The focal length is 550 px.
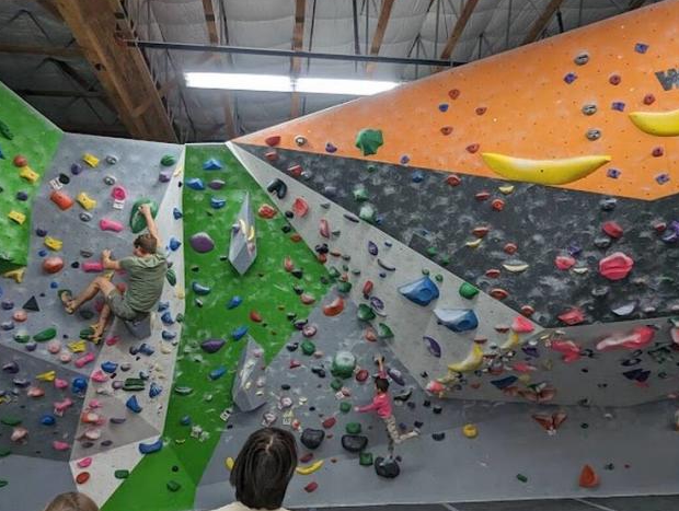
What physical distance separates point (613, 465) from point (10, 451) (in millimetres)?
5230

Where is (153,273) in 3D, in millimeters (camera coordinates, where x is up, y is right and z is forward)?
(-132, -1397, 4164)

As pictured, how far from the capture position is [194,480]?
4.77 m

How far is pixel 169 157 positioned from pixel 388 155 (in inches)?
69.2

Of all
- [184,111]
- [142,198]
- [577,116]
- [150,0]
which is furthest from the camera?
[184,111]

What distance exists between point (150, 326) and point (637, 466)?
4593 mm

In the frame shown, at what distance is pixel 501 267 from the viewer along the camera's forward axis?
385 cm

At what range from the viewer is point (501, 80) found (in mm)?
3969

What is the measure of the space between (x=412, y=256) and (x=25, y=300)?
2.84 meters

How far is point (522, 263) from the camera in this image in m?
3.78

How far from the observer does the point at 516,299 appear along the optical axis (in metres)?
3.83

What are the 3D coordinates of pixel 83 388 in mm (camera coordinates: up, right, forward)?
(-1044, -1997, 4321)

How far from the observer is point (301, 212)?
4.49 m

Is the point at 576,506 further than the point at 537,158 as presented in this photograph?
Yes

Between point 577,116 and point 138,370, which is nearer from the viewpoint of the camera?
point 577,116

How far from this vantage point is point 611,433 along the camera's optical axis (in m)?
5.16

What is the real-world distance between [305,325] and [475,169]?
193cm

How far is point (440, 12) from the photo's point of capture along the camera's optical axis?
5730 mm

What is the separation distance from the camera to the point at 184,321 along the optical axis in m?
4.61

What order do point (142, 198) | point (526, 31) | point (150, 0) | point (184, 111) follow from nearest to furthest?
point (142, 198) < point (150, 0) < point (526, 31) < point (184, 111)

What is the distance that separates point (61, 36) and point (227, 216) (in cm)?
316

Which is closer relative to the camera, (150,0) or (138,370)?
(138,370)

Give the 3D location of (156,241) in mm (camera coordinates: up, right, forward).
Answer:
(107, -1372, 4138)
